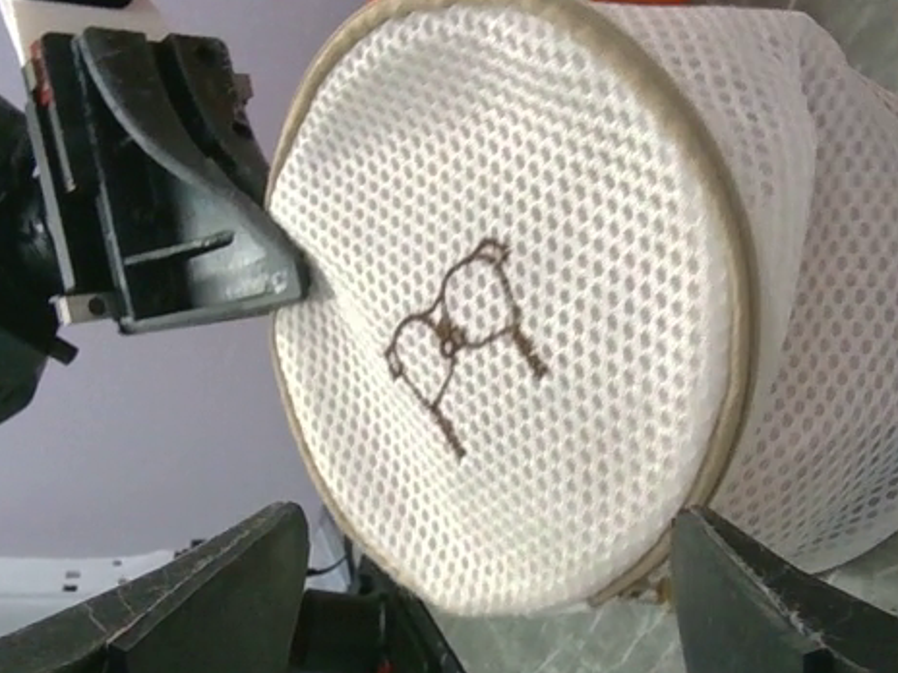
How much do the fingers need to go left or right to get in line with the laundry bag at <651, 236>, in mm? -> Right: 32 millimetres
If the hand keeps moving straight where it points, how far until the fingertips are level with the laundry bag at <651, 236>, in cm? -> About 5.4 centimetres
